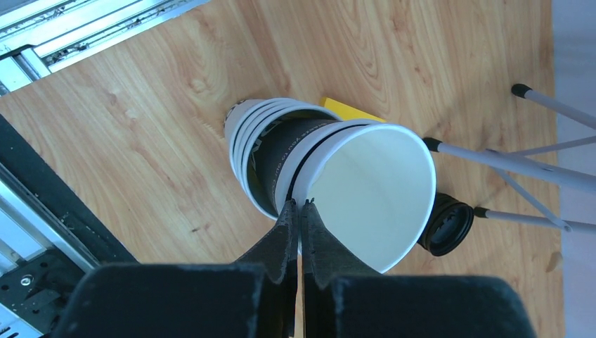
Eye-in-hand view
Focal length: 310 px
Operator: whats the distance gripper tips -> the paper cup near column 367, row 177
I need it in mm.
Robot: 61 millimetres
